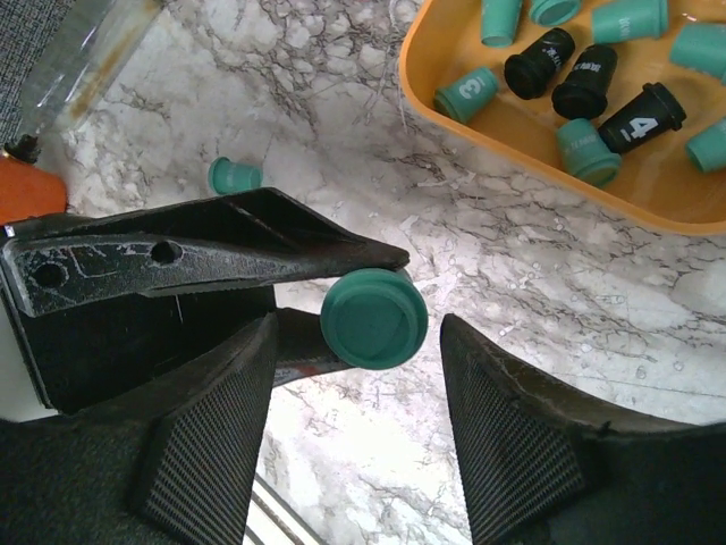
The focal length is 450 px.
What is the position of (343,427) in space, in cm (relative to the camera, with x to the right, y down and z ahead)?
(-1.9, 12.8, 37.4)

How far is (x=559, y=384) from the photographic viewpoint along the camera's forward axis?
88 mm

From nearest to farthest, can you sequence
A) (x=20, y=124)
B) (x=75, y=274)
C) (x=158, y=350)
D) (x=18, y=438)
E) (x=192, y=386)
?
1. (x=18, y=438)
2. (x=192, y=386)
3. (x=75, y=274)
4. (x=158, y=350)
5. (x=20, y=124)

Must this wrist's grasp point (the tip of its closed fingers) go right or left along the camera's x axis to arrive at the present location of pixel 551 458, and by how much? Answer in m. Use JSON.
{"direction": "right", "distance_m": 0.032}

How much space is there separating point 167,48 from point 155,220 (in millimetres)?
436

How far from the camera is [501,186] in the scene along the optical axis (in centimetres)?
34.1

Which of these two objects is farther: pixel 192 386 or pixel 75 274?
pixel 75 274

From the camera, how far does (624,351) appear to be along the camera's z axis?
300 millimetres

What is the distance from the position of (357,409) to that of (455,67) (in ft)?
0.948

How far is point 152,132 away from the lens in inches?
19.44

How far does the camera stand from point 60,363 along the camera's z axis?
0.490 ft

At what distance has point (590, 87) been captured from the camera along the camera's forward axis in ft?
0.947

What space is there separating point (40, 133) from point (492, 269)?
1.905 ft

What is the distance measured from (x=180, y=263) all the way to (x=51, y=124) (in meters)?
0.567

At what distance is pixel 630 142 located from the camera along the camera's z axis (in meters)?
0.286

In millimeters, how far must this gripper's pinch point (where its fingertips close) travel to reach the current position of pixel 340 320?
4

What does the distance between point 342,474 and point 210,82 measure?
1.338ft

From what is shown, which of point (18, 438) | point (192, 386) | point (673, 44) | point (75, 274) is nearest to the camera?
point (18, 438)

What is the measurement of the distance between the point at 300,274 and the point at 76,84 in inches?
22.55

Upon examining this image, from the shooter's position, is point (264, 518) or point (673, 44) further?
point (264, 518)

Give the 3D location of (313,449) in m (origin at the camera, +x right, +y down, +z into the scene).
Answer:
(-0.045, 0.150, 0.383)

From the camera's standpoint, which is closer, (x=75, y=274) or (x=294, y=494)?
(x=75, y=274)

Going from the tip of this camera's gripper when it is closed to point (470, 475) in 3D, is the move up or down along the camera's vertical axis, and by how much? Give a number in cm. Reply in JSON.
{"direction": "down", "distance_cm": 3.2}

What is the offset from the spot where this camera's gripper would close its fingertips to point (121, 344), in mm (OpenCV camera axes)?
(-85, 8, 16)

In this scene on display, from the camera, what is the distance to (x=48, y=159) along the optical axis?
0.565 metres

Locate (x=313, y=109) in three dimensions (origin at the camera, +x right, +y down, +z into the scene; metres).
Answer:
(-0.048, -0.154, 0.413)

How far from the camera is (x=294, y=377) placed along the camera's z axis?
0.165 metres
